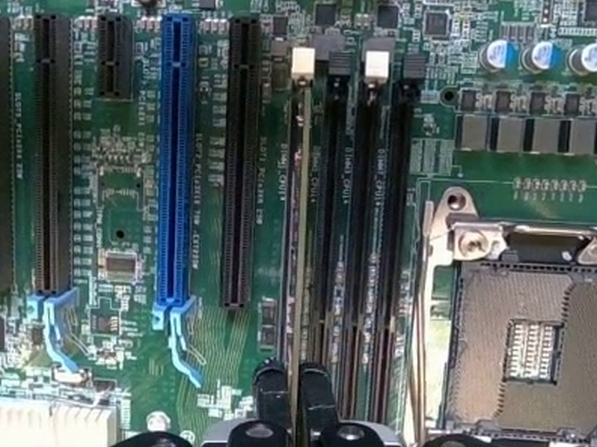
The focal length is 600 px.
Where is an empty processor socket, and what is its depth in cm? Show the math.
Location: (532, 337)
Edges: (524, 435), (541, 269)
Size in pixels = √((541 − 524)² + (435 − 269)²) = 167 px
Real size ≈ 5.5 cm
Distance from the camera = focal length × real size ÷ size in pixels = 600 × 5.5 ÷ 167 = 19.8 cm
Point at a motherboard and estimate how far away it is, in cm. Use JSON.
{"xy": [119, 231], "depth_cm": 19.7}
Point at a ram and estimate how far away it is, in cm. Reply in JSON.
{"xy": [297, 217], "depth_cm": 18.9}
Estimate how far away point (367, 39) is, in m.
0.182
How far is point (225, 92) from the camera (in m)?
0.188
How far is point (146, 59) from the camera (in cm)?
18.9
